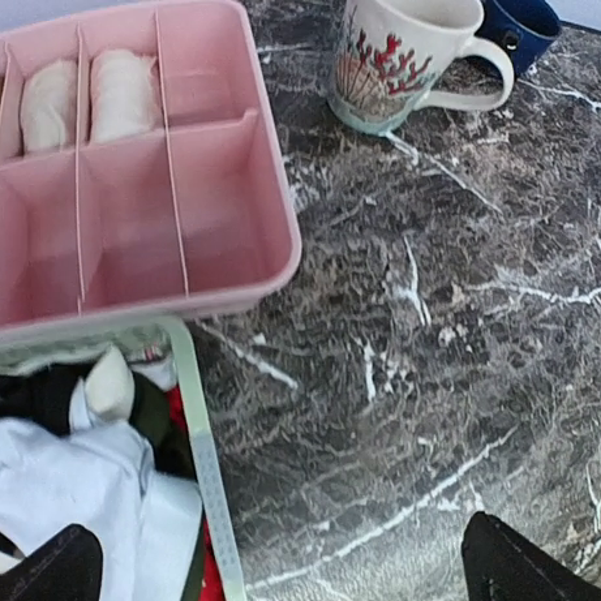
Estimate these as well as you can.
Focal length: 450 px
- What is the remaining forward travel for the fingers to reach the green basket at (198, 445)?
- 10.6 centimeters
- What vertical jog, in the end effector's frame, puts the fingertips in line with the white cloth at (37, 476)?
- 8.3 centimeters down
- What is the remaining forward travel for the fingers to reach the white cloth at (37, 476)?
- 9.7 centimeters
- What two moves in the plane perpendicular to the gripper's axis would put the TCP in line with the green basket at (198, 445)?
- 4.0 centimeters left and 5.8 centimeters down
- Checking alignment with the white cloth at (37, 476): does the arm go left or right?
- left
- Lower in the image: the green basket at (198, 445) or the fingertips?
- the fingertips
